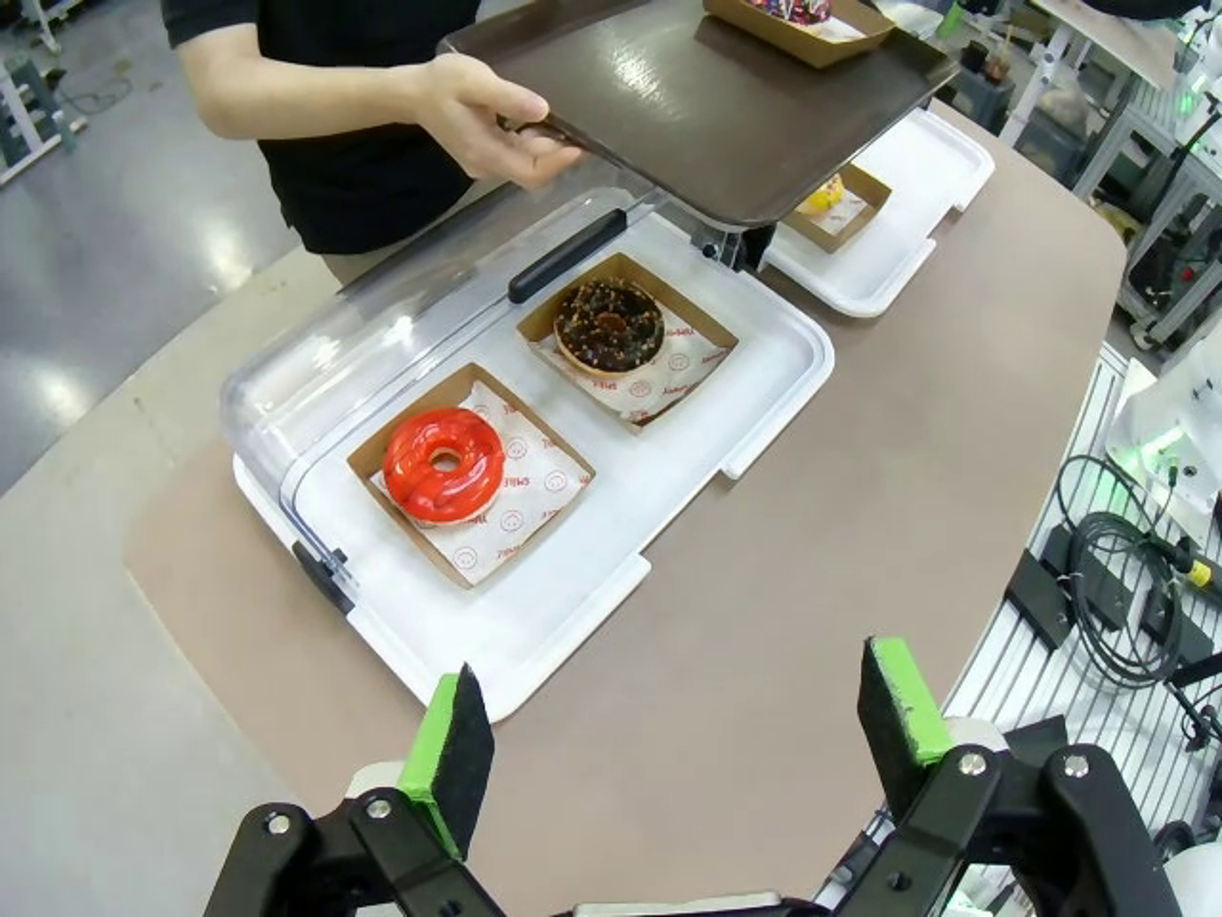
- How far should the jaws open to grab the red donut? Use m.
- 0.088 m.
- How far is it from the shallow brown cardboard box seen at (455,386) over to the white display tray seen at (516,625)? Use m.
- 0.195 m.
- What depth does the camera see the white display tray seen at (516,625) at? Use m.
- 0.480 m.
